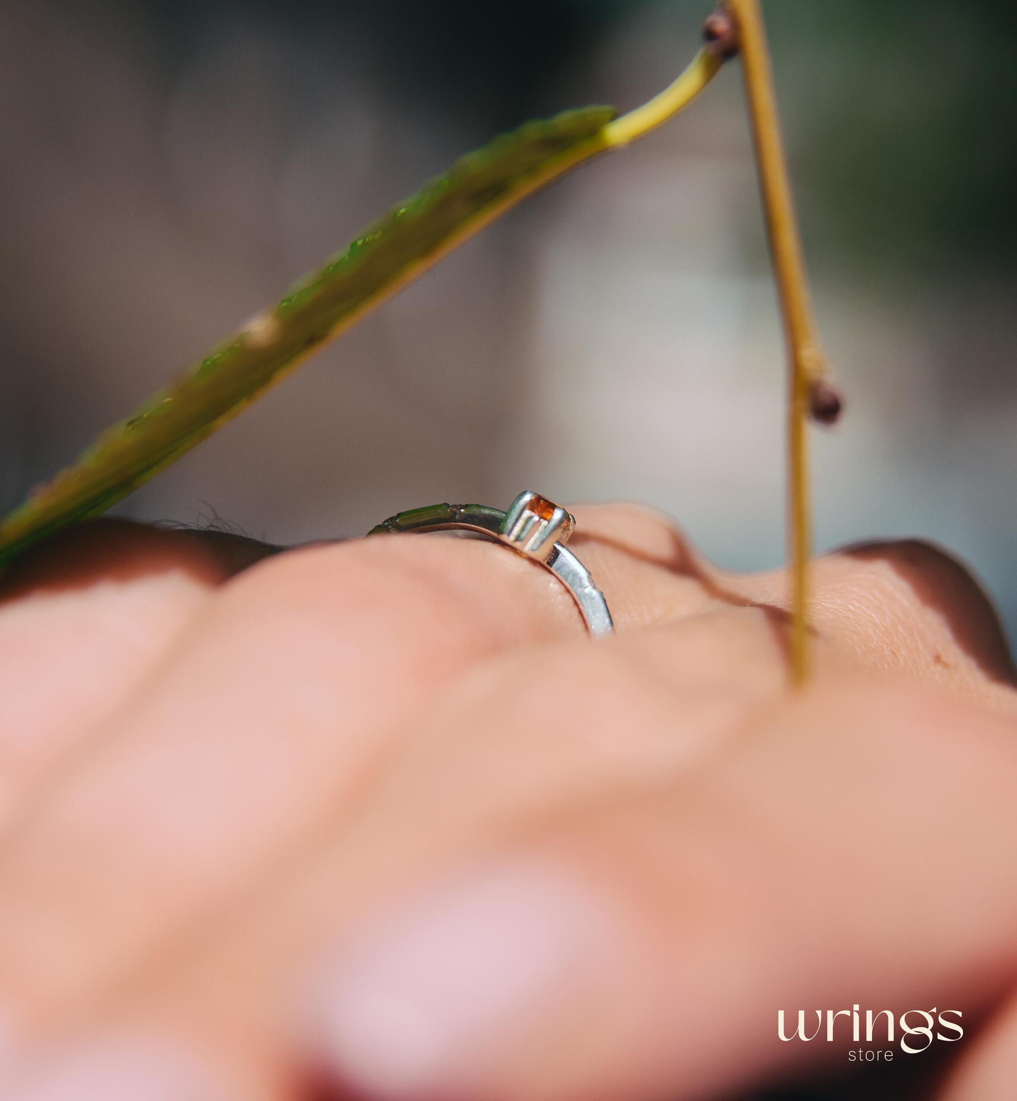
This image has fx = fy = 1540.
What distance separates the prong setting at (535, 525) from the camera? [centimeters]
The camera is 11.0 cm from the prong setting at (535, 525).
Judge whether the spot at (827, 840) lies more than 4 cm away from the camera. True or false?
true
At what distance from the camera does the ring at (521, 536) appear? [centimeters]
Roughly 11.0 cm.
